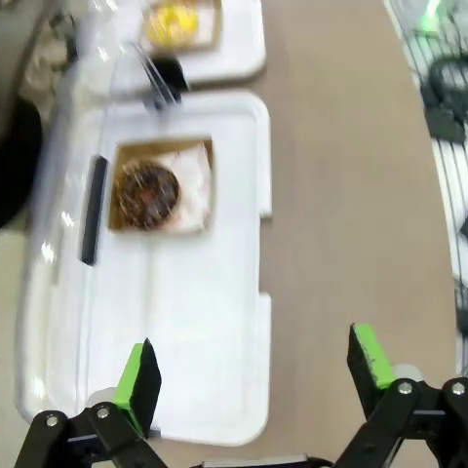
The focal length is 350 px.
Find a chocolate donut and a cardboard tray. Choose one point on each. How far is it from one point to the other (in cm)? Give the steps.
Chocolate donut: pixel (147, 187), depth: about 46.2 cm
Cardboard tray: pixel (216, 19), depth: about 53.6 cm
Gap across the image: about 32.9 cm
Depth gap = 53.6 - 46.2 = 7.4 cm
Distance = sqrt(gap across the image^2 + depth gap^2) = sqrt(32.9^2 + 7.4^2) = 33.7 cm
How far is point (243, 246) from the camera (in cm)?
44.6
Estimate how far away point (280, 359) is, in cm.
41.1
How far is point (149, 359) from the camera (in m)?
0.133
